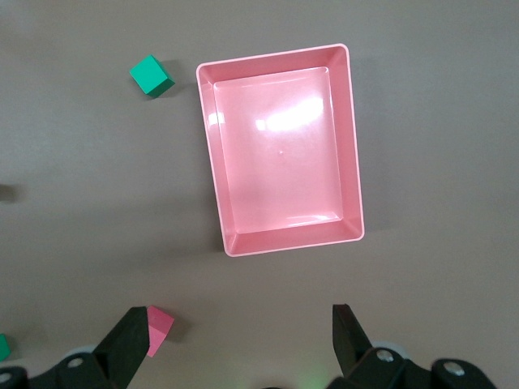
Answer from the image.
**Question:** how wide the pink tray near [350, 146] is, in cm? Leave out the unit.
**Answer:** 24

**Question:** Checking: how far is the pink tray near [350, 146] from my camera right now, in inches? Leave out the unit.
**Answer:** 21

